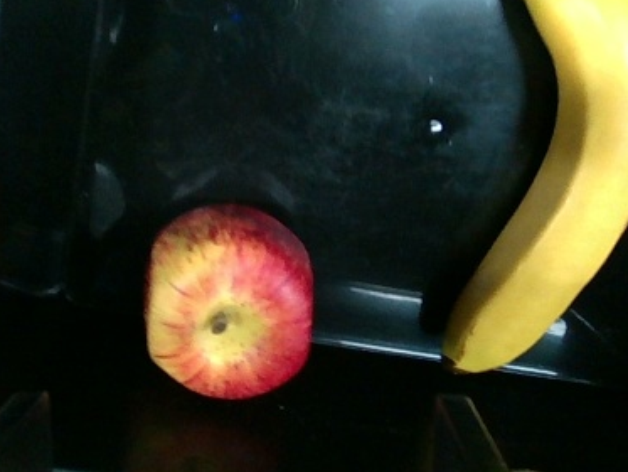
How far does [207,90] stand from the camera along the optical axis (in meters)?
0.272

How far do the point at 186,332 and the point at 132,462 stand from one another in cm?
4.6

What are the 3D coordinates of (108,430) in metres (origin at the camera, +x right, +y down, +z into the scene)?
(-0.073, 0.069, 0.233)

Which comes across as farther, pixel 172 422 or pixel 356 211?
pixel 356 211

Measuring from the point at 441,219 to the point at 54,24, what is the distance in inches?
7.26

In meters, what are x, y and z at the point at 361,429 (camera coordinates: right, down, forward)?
(0.019, 0.077, 0.270)

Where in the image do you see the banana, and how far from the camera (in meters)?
(574,142), 0.267 meters

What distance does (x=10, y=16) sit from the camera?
173 mm

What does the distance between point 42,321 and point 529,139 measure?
22.5 centimetres

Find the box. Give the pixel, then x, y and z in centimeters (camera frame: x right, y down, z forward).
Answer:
[295,27], at (-0.8, -8.7, 26.7)

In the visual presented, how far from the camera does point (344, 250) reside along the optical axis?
30.4cm

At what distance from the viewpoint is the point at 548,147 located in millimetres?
297

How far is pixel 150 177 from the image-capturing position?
28.3 centimetres

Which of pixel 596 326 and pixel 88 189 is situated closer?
pixel 88 189

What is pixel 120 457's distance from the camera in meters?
0.223

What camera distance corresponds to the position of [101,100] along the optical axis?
269 millimetres

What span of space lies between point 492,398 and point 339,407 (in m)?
0.080

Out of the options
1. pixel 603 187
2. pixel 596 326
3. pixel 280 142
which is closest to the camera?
pixel 603 187

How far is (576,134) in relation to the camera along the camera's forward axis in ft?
0.873
